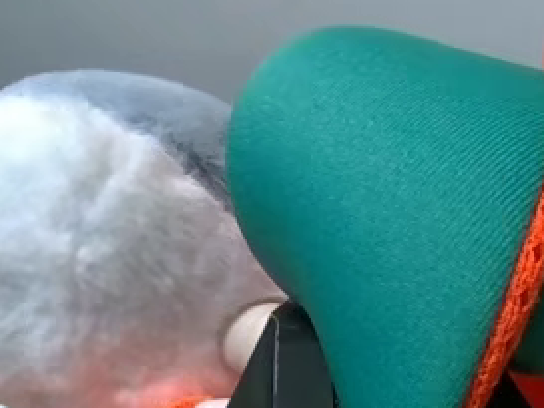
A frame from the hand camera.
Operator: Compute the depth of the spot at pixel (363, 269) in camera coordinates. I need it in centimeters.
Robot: 8.5
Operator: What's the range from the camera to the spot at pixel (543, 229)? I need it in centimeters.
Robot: 8.0
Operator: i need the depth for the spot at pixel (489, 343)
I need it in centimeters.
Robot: 7.9
